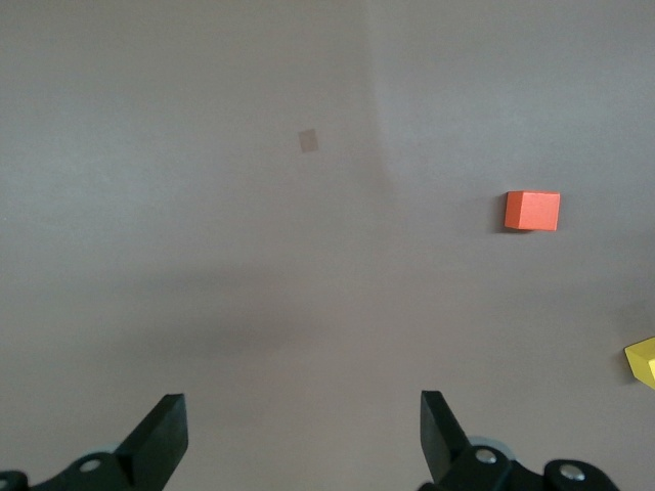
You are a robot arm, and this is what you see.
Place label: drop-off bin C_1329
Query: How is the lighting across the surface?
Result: The lighting is soft and uneven, with faint, blurry shadows on the surface.
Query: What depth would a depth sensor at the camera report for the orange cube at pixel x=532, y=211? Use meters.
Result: 0.504
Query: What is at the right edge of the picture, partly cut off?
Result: It is a yellow block.
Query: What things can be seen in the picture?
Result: Two blocks, gripper fingers, a grey surface and a small faint square mark
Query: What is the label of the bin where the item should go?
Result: C_1329
